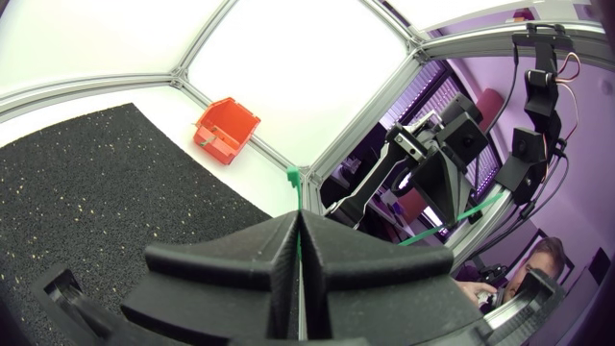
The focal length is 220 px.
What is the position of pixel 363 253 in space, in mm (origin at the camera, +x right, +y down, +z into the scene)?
(15, 22, 45)

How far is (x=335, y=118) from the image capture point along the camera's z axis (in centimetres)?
85.8

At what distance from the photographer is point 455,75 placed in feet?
7.401

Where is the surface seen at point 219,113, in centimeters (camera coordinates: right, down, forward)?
(-26.9, -14.7, 70.0)

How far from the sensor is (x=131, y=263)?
200 millimetres

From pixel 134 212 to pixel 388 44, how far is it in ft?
3.171

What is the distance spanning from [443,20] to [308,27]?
1.646ft

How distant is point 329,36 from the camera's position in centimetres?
75.1

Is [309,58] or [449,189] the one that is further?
[309,58]

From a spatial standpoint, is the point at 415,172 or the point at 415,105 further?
the point at 415,105

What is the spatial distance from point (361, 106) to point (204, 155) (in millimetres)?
620

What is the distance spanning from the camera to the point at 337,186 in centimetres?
144.8

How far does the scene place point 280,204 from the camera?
650 mm

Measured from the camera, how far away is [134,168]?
325mm

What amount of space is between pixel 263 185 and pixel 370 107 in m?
0.496

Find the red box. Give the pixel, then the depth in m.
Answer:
(227,129), 0.752 m

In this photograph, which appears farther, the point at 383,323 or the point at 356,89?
the point at 356,89

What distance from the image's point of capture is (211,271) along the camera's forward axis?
0.037m
